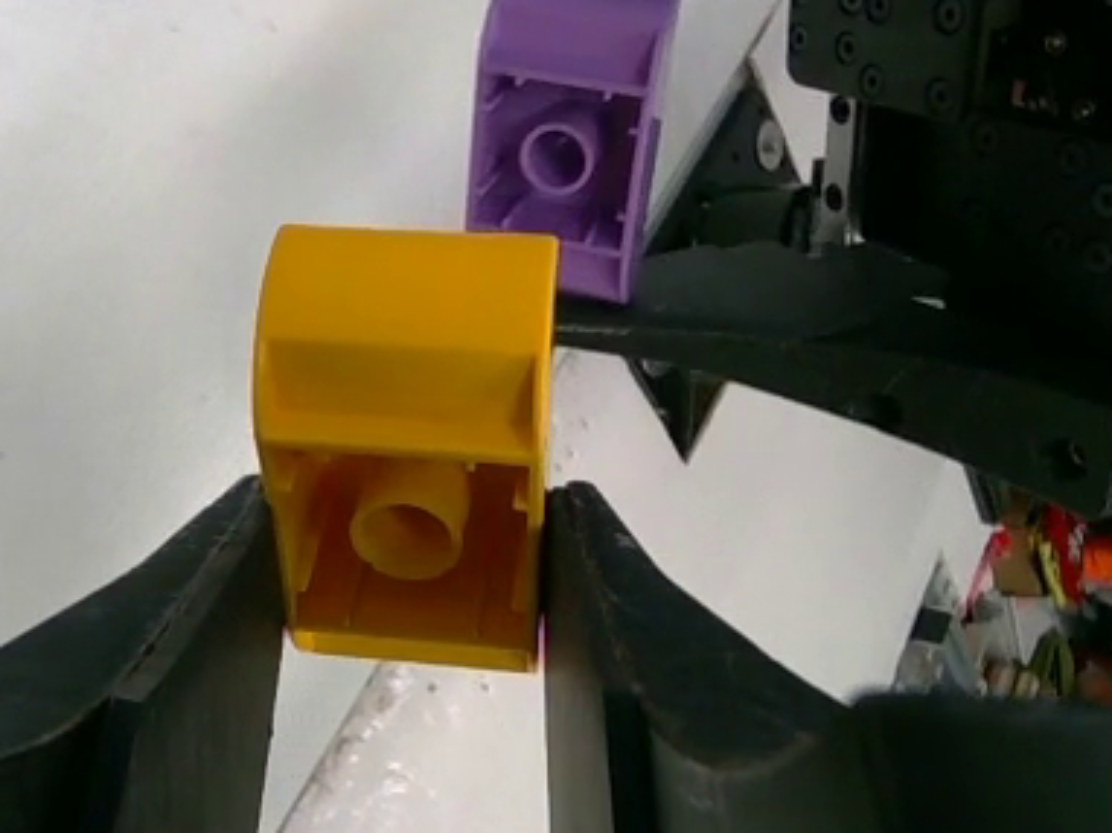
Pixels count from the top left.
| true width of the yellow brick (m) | 0.031 |
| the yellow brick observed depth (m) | 0.121 |
